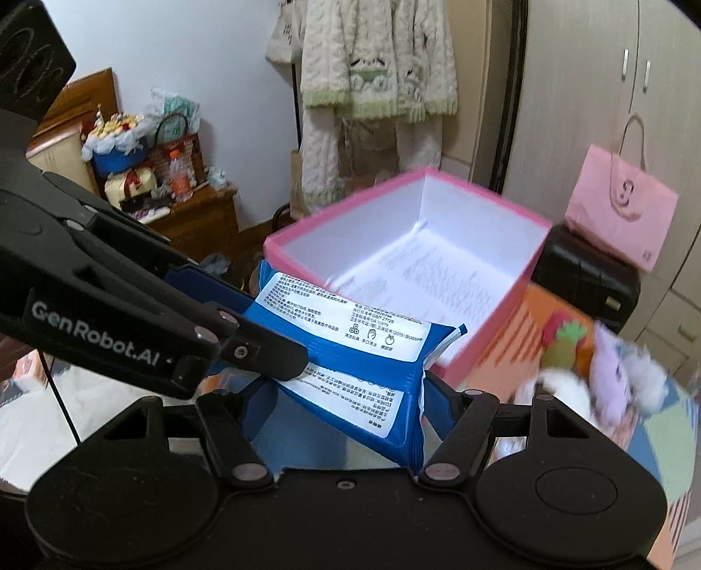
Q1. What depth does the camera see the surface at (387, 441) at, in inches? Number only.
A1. 4.6

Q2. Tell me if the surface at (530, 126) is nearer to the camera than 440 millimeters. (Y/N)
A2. N

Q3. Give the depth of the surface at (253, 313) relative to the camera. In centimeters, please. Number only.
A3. 16.0

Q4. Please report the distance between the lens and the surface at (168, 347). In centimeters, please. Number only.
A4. 6.8

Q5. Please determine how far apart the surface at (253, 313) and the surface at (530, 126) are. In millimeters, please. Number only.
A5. 1056

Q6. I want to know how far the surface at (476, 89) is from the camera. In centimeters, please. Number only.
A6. 92.4

